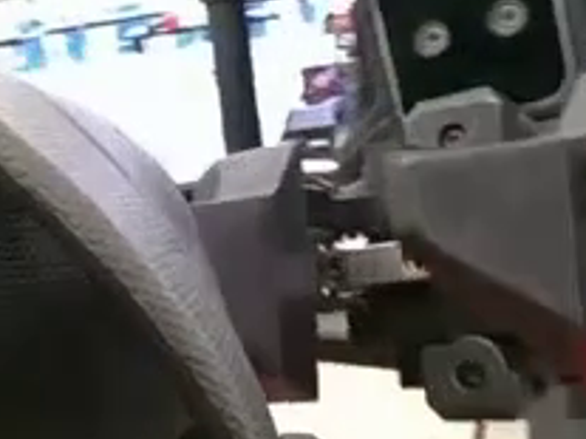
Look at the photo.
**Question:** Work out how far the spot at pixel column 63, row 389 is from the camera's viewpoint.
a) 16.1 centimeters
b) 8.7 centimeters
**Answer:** a

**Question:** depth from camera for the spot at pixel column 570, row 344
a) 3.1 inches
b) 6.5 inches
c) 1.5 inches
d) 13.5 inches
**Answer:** b

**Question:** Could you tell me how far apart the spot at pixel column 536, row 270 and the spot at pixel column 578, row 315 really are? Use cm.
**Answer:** 1.0 centimeters

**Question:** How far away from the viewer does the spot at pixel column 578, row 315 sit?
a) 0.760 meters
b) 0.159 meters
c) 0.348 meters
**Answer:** b

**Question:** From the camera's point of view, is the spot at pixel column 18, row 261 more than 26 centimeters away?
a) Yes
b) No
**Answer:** b

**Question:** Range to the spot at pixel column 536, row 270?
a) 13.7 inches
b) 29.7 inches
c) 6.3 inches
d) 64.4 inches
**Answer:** c

